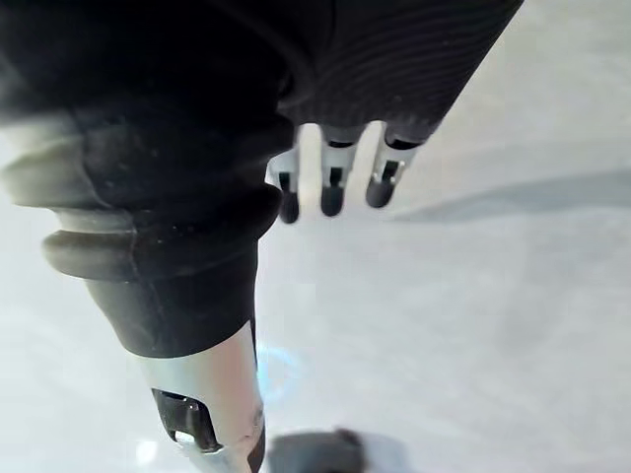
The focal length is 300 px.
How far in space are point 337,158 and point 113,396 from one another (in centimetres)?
25.9

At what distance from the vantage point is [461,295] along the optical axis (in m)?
0.192

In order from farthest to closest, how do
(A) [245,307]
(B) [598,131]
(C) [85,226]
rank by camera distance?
(B) [598,131] → (A) [245,307] → (C) [85,226]

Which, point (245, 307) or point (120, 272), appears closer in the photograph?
point (120, 272)

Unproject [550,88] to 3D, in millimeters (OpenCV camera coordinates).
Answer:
(149, -99, 180)

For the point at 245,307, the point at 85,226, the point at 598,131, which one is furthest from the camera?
the point at 598,131

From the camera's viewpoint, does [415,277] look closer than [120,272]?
No

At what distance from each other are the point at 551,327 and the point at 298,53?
0.214 meters

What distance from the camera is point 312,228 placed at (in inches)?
8.24

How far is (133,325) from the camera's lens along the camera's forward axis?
0.205ft

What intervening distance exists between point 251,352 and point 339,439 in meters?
0.165

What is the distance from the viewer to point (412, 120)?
0.312 feet

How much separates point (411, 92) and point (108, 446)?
0.328 metres

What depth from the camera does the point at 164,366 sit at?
0.069 metres

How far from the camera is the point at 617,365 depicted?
0.175 m

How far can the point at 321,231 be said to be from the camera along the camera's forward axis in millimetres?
208

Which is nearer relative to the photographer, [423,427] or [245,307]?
[245,307]

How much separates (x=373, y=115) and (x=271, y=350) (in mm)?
176

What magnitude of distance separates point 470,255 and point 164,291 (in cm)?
18.7

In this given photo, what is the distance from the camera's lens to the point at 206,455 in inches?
3.50

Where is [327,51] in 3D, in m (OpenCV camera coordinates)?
(0.004, -0.042, 0.063)

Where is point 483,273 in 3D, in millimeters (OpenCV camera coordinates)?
(112, 15, 189)

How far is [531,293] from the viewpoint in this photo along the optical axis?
0.604 ft
